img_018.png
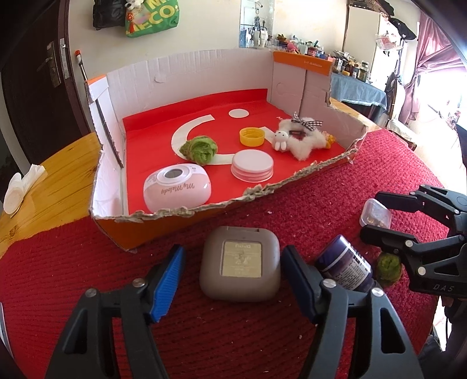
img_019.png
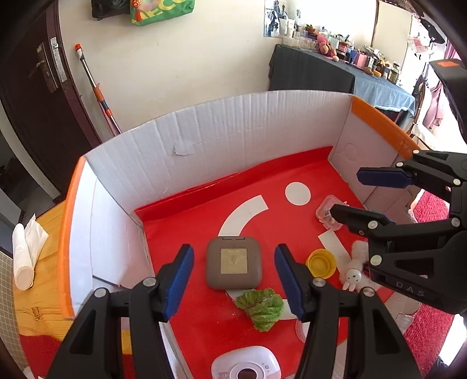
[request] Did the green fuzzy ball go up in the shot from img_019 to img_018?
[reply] yes
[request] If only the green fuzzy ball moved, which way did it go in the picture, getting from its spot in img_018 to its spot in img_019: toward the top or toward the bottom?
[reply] toward the bottom
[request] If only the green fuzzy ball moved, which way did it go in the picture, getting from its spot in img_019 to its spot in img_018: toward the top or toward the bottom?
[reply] toward the top
